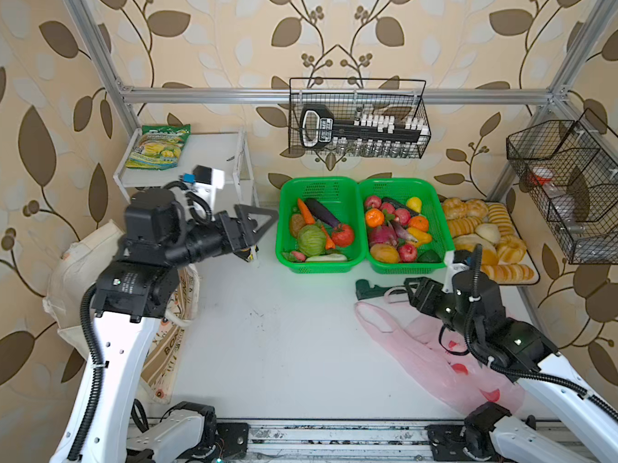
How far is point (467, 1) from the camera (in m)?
0.776
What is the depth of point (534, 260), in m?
1.041
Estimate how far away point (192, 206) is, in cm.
52.5
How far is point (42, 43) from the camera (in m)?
0.708
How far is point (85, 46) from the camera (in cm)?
82.3
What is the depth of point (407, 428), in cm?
78.1
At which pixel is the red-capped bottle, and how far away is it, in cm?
(540, 176), 82.3 cm
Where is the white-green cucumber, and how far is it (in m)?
(332, 258), 1.037 m
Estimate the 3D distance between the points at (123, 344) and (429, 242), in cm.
90.9
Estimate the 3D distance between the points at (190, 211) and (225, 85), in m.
0.546
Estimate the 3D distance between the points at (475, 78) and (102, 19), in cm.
94.2
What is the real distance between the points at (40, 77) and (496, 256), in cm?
125.1
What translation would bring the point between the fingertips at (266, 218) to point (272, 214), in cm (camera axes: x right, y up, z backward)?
1.4, 0.5, 4.2
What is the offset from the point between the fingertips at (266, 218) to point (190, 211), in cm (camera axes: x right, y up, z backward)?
-10.9, 0.7, 7.3
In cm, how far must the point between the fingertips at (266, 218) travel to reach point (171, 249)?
17.6
